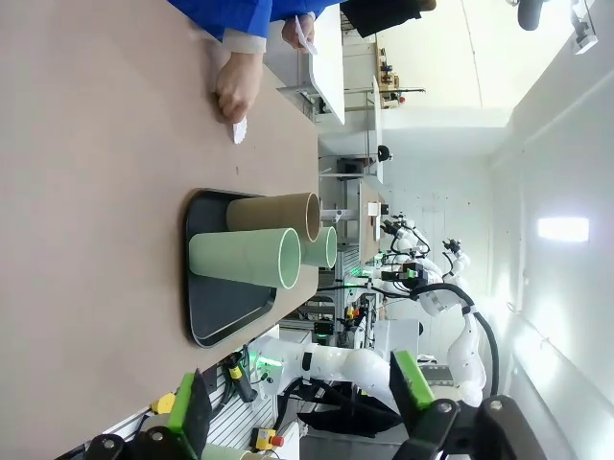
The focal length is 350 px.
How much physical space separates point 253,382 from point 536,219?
135.95 inches

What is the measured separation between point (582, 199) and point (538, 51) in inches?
86.72

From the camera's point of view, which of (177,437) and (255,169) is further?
(255,169)

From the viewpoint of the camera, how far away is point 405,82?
3.885m

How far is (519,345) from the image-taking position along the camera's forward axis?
3380mm

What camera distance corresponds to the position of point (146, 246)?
41.7cm

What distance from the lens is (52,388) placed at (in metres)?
0.269

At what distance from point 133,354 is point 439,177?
4816 mm

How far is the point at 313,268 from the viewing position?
1155 mm

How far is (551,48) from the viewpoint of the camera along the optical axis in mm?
3051

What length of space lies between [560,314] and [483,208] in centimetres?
223.1

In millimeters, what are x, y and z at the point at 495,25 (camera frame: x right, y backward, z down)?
(2348, -3303, -2601)

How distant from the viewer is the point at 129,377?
0.385m

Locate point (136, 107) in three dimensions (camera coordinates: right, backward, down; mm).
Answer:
(-207, -372, -155)

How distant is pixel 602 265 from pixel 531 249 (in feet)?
4.464

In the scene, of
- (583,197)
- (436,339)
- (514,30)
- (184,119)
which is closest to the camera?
(184,119)

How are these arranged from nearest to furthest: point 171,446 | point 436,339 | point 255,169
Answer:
point 171,446 → point 255,169 → point 436,339

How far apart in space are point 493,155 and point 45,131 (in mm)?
4990

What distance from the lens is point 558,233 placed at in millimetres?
2696

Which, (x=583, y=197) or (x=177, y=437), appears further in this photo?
(x=583, y=197)

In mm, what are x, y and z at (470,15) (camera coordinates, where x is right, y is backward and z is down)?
(2054, -3394, -2741)

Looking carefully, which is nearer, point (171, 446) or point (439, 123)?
point (171, 446)

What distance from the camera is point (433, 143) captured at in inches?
166.93
